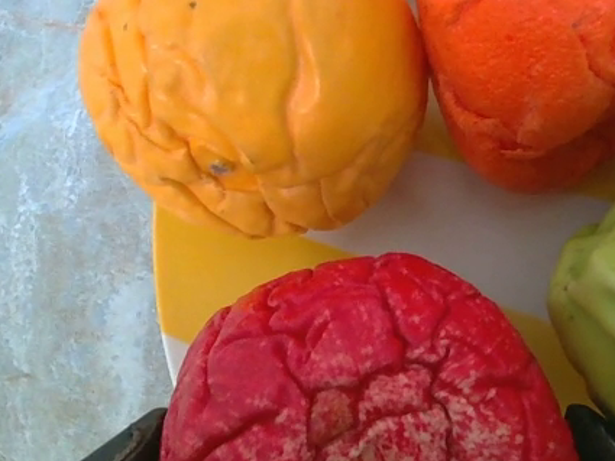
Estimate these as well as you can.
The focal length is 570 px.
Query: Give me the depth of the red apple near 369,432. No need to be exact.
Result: 7 centimeters or so.
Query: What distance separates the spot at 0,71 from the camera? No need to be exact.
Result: That's 21 centimeters.
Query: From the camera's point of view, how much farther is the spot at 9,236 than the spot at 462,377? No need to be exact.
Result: It's 12 centimeters deeper.
